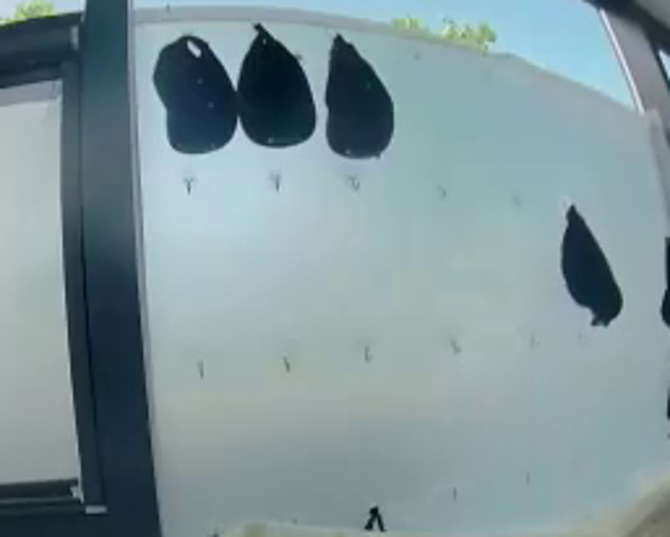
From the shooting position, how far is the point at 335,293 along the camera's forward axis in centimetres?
72.5

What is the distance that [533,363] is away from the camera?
875 mm

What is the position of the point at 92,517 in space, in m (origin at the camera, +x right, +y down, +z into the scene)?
(-0.342, 0.355, 0.419)

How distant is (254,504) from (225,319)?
333 millimetres

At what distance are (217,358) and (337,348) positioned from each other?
21.5 cm

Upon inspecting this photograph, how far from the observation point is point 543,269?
0.93 m

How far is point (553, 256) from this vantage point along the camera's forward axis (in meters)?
0.95

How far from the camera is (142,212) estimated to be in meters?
0.62

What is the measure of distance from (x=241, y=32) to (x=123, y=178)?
1.411 ft

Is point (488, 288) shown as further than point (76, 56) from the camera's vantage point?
Yes

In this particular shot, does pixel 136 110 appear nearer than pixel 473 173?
Yes

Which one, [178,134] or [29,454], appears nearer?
[29,454]

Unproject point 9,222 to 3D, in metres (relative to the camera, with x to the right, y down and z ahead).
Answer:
(-0.509, -0.108, 0.514)

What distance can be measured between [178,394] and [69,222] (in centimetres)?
32.7

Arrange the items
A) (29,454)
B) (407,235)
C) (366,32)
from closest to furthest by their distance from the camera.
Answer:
(29,454) → (407,235) → (366,32)

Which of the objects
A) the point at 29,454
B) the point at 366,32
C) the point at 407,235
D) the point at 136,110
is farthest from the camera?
the point at 366,32

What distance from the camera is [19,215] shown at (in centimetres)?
52.3

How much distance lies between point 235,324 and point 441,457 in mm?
488

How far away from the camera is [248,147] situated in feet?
2.37

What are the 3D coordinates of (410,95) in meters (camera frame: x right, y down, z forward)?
(0.169, -0.370, 0.888)

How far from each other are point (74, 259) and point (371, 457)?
61.4 cm

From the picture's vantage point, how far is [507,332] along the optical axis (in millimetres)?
858

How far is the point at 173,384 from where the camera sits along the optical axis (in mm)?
587
